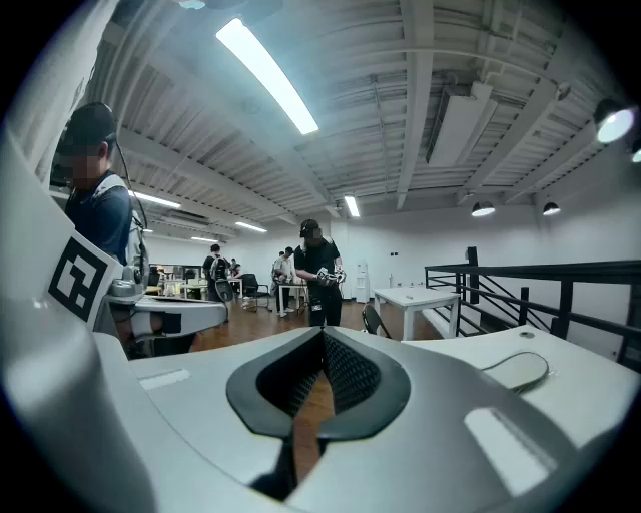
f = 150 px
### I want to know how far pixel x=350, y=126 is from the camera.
approximately 1.78 m

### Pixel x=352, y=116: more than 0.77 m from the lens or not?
yes

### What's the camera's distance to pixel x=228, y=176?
approximately 2.64 m

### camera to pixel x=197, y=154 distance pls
approximately 1.83 m

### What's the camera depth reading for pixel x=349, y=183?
approximately 3.41 m

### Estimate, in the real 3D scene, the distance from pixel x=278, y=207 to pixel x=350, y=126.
approximately 3.08 m

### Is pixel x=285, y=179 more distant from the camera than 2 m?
yes

